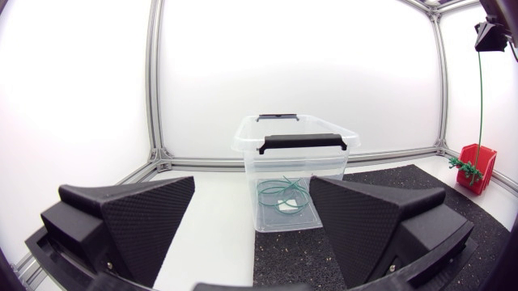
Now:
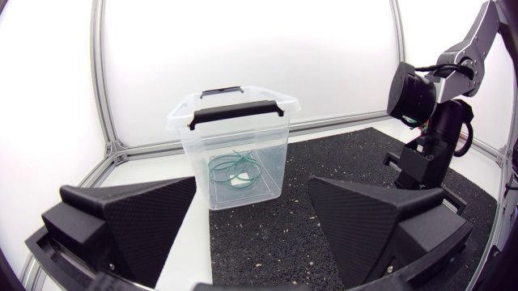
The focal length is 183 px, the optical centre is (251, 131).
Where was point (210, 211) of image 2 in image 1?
[257, 232]
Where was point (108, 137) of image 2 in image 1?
[154, 144]
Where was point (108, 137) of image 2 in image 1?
[155, 143]
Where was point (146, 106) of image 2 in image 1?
[198, 120]
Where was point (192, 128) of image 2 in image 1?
[261, 153]
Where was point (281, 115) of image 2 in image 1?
[344, 149]
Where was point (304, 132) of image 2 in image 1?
[350, 165]
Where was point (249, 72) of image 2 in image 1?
[304, 100]
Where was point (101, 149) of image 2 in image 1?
[145, 155]
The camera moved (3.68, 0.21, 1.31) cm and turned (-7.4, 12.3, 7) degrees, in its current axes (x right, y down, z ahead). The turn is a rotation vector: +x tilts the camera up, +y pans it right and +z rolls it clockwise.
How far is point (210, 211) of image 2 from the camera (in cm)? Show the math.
Match in image 1: (257, 232)
Lens distortion: too large to triangulate
Estimated depth ≈ 29.6 cm
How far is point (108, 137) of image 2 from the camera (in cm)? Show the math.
Match in image 1: (155, 143)
Lens distortion: too large to triangulate
Estimated depth ≈ 51.1 cm
